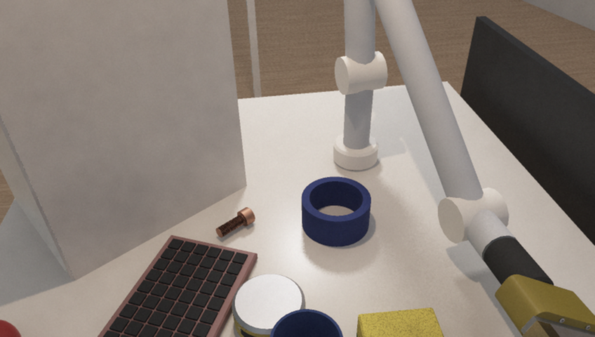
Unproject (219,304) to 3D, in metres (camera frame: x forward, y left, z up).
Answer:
(0.561, 0.092, -0.162)

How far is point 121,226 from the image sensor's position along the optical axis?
63.0 cm

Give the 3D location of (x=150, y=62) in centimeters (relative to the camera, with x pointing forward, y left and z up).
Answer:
(55.6, 17.4, 12.6)

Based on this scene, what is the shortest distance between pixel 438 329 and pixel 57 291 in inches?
18.47

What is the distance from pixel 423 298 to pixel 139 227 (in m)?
0.389

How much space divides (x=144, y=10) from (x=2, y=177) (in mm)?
1666

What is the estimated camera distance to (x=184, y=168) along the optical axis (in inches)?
26.08

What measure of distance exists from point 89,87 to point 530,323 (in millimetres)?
502

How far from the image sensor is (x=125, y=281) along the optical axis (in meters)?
0.613

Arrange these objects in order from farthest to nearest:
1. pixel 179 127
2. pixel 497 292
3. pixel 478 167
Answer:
pixel 478 167, pixel 179 127, pixel 497 292

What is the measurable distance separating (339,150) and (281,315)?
1.110ft

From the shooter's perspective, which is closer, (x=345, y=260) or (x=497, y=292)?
(x=497, y=292)

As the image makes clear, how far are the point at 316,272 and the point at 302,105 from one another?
45.2 cm

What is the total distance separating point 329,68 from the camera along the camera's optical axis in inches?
102.22

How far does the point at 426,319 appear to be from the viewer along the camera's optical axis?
0.512 meters

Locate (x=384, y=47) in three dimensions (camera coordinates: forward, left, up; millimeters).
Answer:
(2819, -523, 725)

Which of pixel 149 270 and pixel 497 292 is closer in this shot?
pixel 497 292

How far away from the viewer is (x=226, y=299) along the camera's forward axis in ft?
1.871

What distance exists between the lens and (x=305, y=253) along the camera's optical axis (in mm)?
648

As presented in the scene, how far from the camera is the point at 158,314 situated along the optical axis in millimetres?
552

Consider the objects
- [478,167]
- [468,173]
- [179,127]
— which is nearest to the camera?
[468,173]

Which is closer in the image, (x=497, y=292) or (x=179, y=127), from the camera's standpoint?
(x=497, y=292)

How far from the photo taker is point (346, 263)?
2.070 feet
